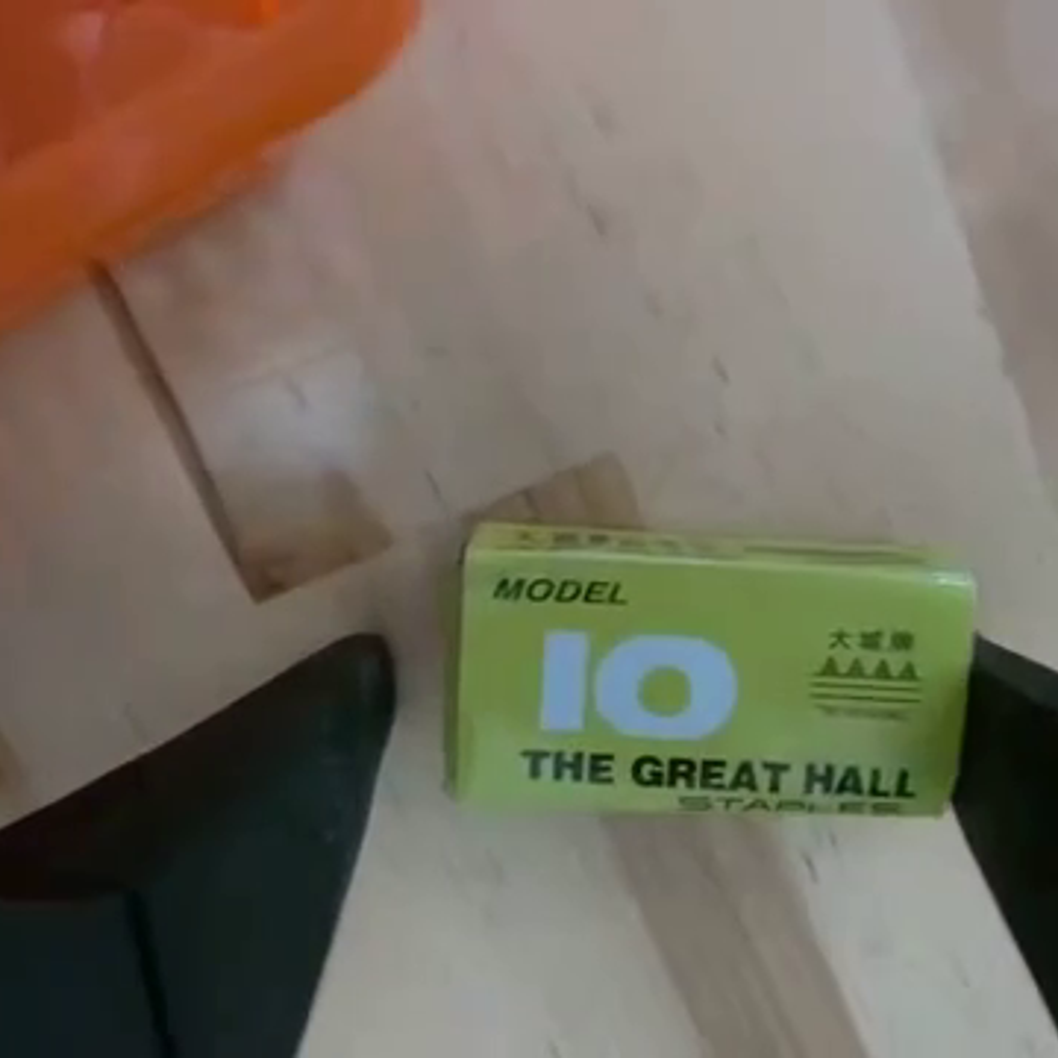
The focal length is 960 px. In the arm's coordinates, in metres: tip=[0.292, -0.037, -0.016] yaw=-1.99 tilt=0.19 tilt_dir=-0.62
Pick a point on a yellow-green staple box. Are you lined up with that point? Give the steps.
Yellow-green staple box: pixel (715, 674)
Where the gripper would land: (678, 694)
Error right in the picture ≈ 0.002 m
Error up in the picture ≈ 0.006 m
Picture right, in the arm's axes = (cos(yaw), sin(yaw)) = (cos(-1.99), sin(-1.99)) = (-0.407, -0.913)
Picture up, in the arm's axes = (-sin(yaw), cos(yaw)) = (0.913, -0.407)
Move = error right × picture right + error up × picture up = 0.002 × (-0.407, -0.913) + 0.006 × (0.913, -0.407) = (0.005, -0.004) m
Target = tip + move = (0.292, -0.037) + (0.005, -0.004) = (0.297, -0.041) m
Distance to move = √(0.005² + (-0.004)²) = 0.006 m
Lined up (within 0.02 m)? 0.006 < 0.02, so yes
